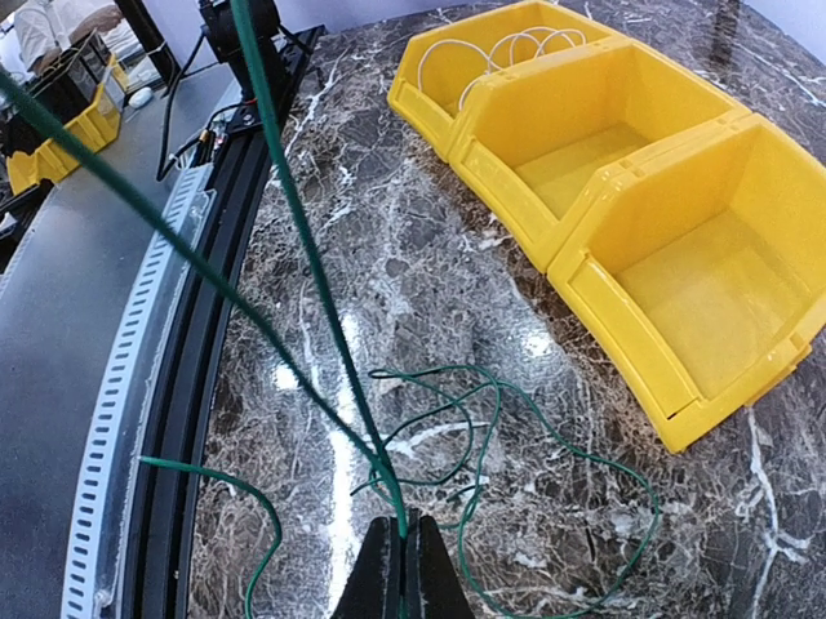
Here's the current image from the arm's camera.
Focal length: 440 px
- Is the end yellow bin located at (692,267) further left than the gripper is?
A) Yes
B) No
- B)
